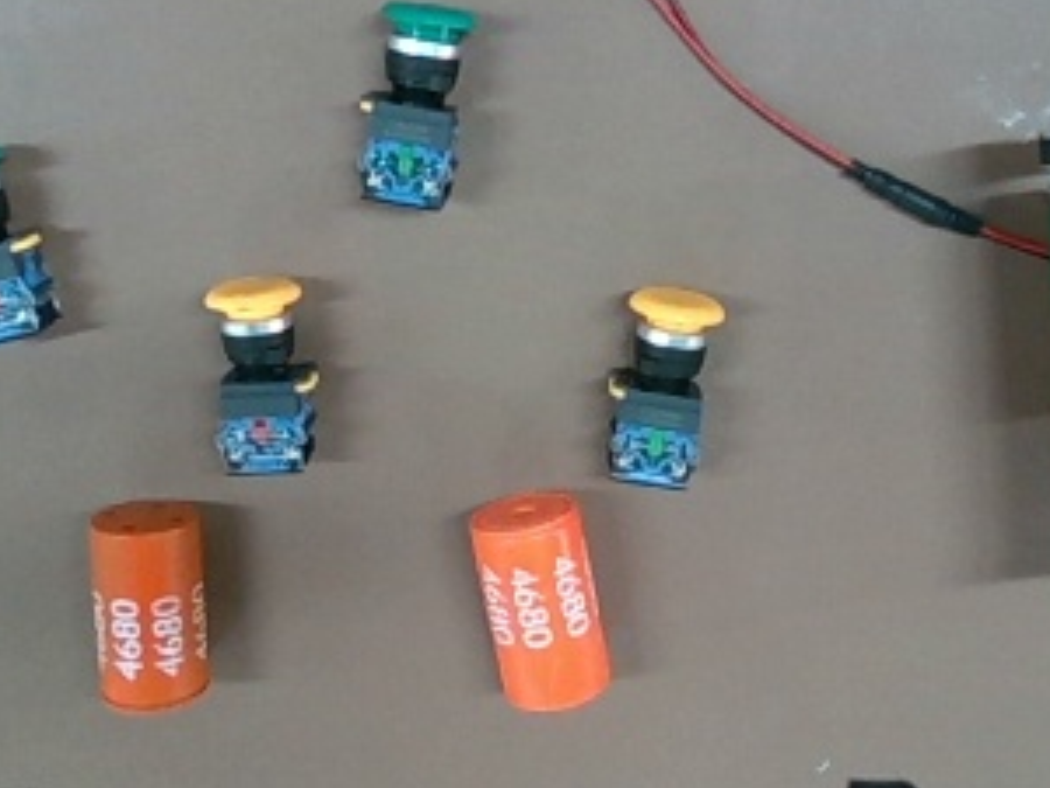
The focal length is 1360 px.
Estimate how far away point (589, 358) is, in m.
0.576
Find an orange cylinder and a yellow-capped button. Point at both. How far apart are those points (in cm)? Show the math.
Orange cylinder: pixel (533, 555), depth ≈ 54.6 cm
Yellow-capped button: pixel (680, 309), depth ≈ 54.1 cm
Difference in the image plane ≈ 11.5 cm
Depth difference = 54.6 - 54.1 = 0.5 cm
Distance = √(difference in the image plane² + depth difference²) = √(11.5² + 0.5²) = 11.5 cm
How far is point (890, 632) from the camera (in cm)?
59.4
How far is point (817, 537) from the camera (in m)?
0.587
